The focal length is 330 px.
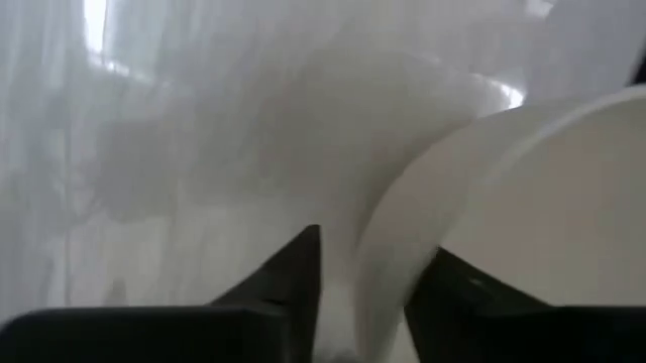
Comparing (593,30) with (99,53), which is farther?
(593,30)

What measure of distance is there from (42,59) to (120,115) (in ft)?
0.07

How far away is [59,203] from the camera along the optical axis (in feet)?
0.34

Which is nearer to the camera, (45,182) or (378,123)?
(45,182)

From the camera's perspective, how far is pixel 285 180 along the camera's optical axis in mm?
128

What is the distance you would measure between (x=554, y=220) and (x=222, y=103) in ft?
0.47

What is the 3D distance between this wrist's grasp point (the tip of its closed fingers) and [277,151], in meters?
0.04

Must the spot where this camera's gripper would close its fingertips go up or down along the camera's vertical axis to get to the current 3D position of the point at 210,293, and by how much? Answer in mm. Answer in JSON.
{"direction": "down", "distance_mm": 26}

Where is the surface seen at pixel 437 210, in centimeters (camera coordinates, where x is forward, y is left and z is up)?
(8.5, -2.9, -0.7)

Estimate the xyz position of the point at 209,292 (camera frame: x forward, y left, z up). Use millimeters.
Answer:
(133, 47, -44)

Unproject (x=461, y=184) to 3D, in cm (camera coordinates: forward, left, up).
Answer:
(8.7, -3.6, 0.0)

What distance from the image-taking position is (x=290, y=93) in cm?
11.8

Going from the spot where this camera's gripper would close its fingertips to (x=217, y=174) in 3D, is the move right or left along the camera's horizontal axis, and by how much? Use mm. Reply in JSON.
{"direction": "left", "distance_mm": 49}

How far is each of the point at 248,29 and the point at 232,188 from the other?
5.5 centimetres

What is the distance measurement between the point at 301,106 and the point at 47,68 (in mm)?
75

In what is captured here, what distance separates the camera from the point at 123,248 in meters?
0.11

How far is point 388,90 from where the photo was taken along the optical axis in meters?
0.13

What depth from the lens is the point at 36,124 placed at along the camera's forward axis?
3.76 inches

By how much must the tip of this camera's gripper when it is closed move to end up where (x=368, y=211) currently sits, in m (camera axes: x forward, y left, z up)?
(0.036, -0.009, 0.007)

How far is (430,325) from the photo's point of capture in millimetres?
76

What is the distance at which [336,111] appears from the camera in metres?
0.13

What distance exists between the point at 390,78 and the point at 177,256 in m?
0.11

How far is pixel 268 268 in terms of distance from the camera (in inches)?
2.93

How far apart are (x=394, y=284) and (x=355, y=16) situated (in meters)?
0.09
